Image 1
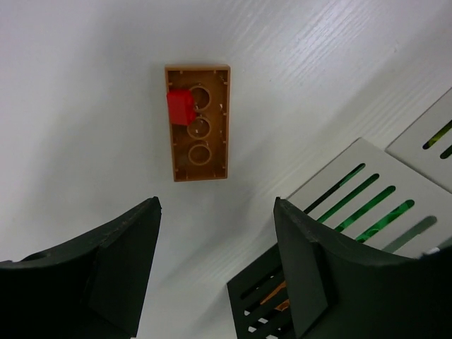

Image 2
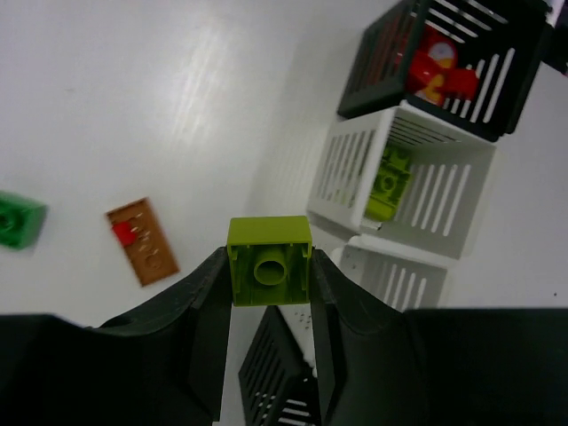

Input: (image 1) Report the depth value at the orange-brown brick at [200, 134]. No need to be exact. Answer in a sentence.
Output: The scene depth at the orange-brown brick at [200, 134] is 15cm.
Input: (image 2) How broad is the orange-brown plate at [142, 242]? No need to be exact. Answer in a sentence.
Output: The orange-brown plate at [142, 242] is roughly 3cm across.
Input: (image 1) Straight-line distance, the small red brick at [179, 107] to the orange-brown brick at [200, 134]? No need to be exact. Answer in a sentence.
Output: The estimated distance from the orange-brown brick at [200, 134] to the small red brick at [179, 107] is 2cm.
